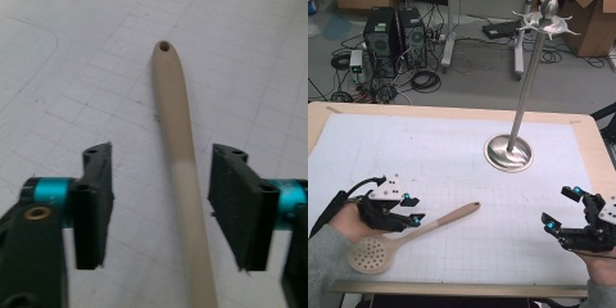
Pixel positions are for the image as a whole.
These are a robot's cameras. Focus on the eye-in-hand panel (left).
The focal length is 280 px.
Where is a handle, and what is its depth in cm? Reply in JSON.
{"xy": [177, 145], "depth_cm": 18.3}
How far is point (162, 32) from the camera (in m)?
0.26
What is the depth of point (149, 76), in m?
0.23
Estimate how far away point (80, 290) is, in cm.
14.9
